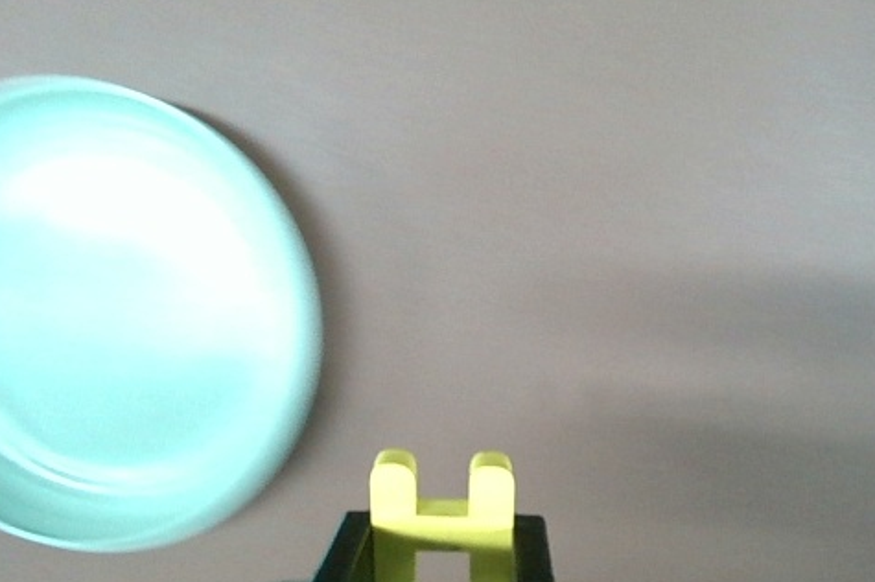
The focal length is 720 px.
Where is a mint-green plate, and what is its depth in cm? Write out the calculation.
Location: (105, 308)
Opposite edges: (105, 83), (105, 549)
Size in the image = 549 - 83 = 466 px
Actual size ≈ 19.8 cm
Distance = focal length · actual size / size in the image = 720 · 19.8 / 466 = 30.6 cm
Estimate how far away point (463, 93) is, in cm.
30.4
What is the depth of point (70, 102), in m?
0.295
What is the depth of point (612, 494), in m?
0.322
